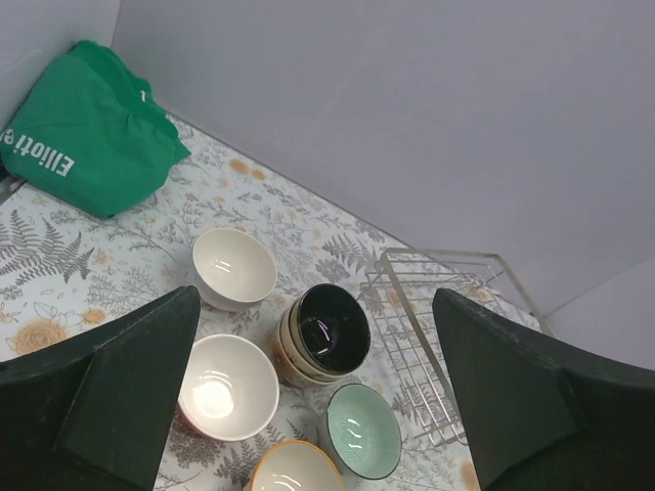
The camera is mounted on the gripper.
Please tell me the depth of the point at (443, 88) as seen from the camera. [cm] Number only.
70.4
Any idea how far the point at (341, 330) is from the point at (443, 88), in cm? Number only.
46.7
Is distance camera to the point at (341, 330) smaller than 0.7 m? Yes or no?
Yes
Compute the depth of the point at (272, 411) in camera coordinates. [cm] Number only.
43.5
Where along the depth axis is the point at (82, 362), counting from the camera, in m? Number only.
0.079
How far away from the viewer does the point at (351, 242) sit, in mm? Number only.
807
